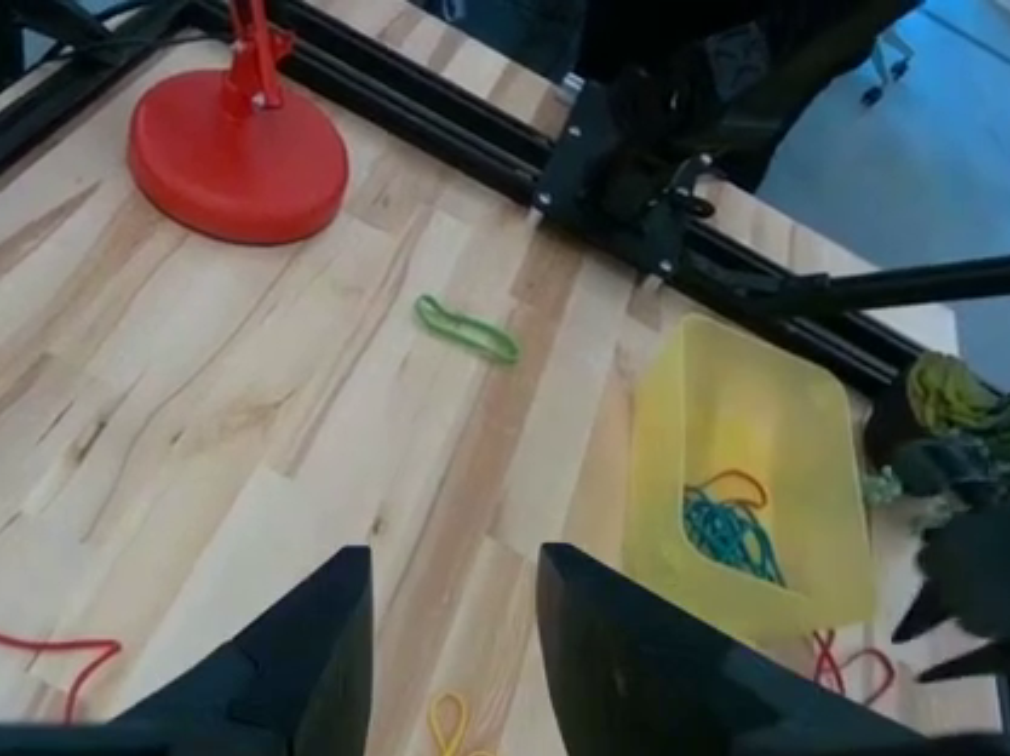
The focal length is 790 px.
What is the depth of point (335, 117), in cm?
61.4
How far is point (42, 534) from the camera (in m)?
0.374
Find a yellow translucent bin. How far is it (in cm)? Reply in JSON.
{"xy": [739, 408], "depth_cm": 57.1}
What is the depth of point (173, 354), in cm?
45.1
